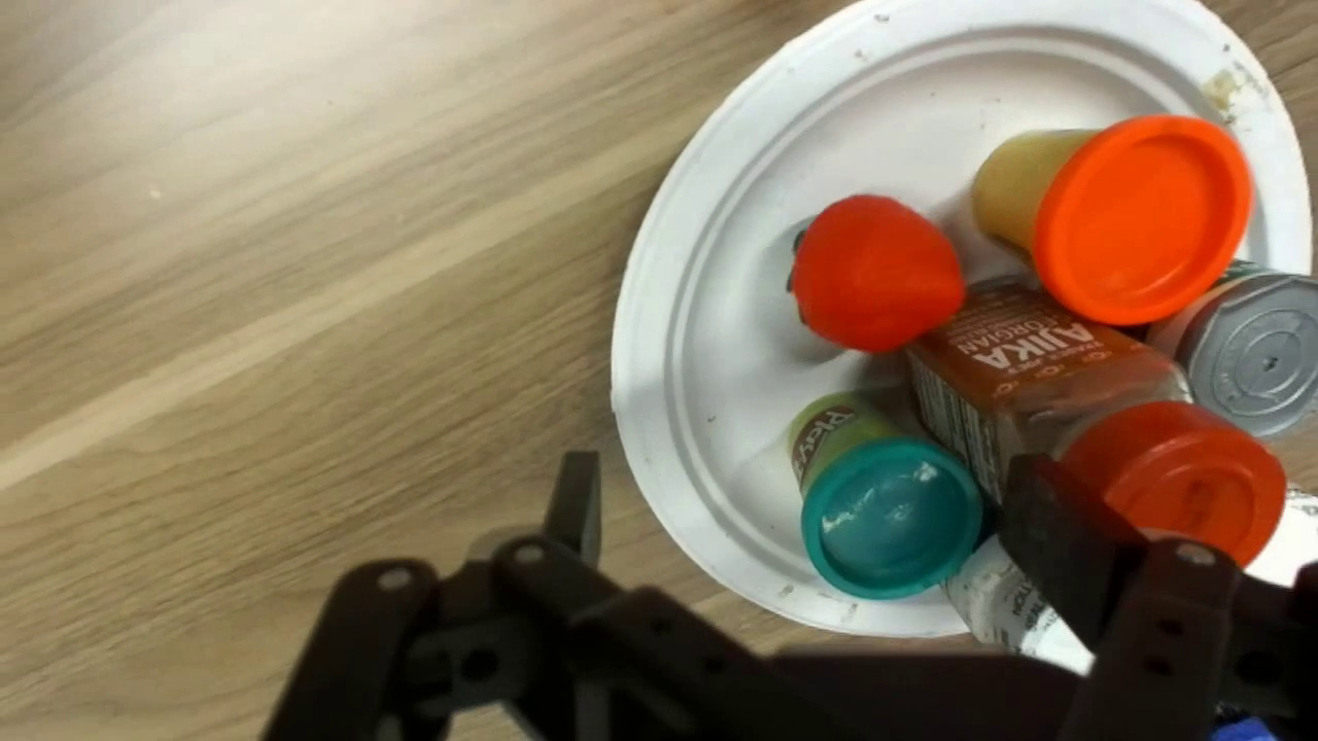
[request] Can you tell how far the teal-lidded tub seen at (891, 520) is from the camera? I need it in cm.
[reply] 20.9 cm
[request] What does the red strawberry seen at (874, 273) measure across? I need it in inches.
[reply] 1.6 in
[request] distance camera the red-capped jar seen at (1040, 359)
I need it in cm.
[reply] 18.7 cm
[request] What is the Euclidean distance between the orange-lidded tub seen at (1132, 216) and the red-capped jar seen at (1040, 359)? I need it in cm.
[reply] 4.2 cm
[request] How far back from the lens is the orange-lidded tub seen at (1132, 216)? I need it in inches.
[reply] 7.3 in
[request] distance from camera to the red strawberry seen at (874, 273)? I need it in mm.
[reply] 182 mm
